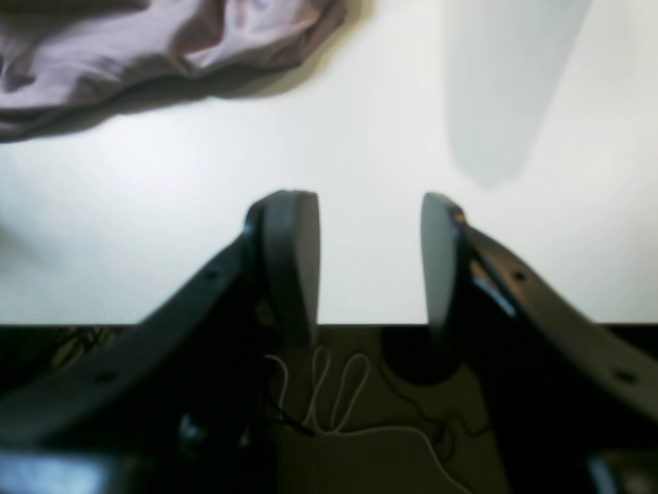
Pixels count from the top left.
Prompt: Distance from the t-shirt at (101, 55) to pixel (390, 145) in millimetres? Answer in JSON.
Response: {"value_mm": 204}

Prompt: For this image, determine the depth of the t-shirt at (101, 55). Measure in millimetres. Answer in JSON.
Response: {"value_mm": 268}

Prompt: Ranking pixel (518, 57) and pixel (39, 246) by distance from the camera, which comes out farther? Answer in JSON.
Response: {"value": "pixel (518, 57)"}

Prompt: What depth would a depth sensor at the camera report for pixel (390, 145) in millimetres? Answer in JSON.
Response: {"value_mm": 269}

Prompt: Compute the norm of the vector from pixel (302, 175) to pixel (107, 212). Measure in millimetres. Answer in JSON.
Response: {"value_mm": 123}

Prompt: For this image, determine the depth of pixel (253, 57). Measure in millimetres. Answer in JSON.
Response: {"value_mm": 277}

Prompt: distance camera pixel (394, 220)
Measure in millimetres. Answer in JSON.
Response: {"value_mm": 253}

